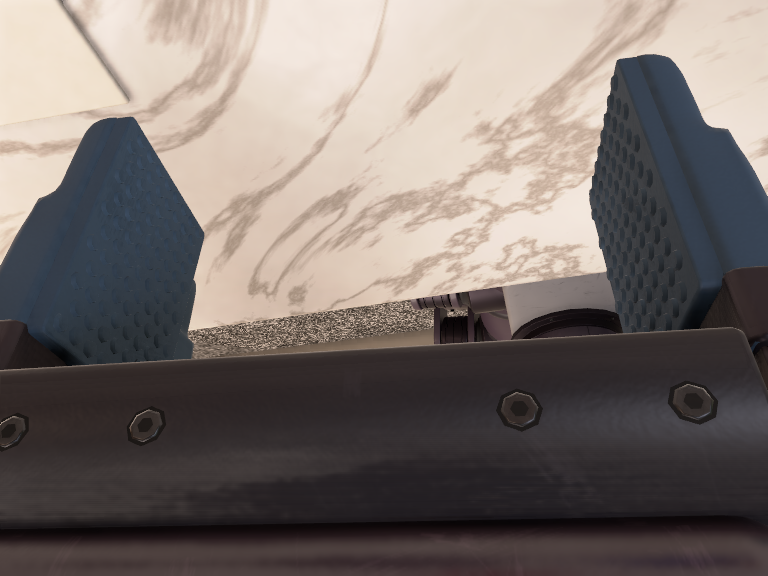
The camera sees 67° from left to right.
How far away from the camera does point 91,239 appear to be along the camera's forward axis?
0.333ft

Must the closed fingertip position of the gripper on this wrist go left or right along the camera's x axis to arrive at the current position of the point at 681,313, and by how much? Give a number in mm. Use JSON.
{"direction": "right", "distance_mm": 45}

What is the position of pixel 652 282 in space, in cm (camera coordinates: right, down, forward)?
(4.3, -0.1, 9.4)

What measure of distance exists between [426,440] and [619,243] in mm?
70

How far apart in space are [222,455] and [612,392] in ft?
0.14

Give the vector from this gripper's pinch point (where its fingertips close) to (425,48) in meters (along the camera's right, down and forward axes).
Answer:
(0.026, -0.115, 0.219)

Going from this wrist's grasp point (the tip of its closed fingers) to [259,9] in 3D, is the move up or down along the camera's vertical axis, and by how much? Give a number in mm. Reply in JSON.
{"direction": "up", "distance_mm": 129}

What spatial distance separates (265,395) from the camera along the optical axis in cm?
6.8

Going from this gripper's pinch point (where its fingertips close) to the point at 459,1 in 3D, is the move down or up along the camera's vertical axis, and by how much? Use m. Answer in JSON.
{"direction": "up", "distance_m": 0.131}

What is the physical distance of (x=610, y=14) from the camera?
1.079ft

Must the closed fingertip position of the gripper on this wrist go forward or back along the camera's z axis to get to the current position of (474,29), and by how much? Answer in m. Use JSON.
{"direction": "forward", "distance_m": 0.209}

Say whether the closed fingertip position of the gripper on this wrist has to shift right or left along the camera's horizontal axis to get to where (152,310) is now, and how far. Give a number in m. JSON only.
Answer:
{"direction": "left", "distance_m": 0.046}

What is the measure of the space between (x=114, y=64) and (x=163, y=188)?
28.4cm

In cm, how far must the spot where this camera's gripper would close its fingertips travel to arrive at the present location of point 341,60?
25.4

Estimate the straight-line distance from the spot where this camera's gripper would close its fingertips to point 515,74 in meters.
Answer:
0.27

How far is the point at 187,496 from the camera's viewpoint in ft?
0.21

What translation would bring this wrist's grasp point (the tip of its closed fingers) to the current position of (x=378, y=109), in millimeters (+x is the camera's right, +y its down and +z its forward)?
(-2, -91, 258)

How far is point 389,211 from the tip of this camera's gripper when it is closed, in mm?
347

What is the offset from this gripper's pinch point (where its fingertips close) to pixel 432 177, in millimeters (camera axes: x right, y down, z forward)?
(38, -56, 312)

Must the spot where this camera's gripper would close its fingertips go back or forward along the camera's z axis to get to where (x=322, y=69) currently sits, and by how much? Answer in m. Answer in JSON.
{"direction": "forward", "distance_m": 0.232}
